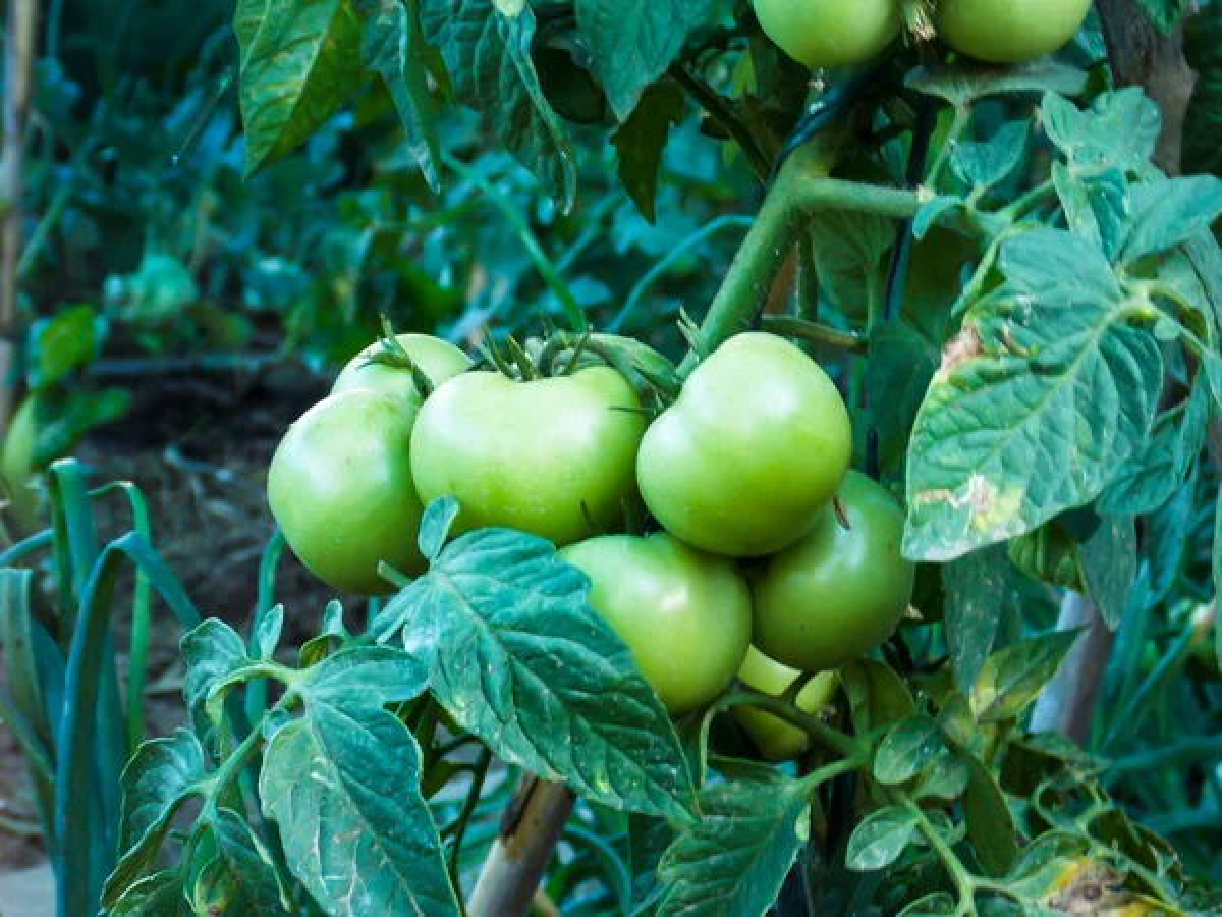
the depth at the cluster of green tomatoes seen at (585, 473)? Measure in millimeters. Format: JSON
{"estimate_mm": 685}

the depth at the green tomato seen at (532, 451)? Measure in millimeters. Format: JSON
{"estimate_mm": 677}

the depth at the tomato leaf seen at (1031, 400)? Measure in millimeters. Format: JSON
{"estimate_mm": 610}

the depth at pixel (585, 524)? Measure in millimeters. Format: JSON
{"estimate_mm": 700}

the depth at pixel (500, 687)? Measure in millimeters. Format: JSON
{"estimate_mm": 632}

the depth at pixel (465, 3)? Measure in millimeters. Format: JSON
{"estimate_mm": 737}

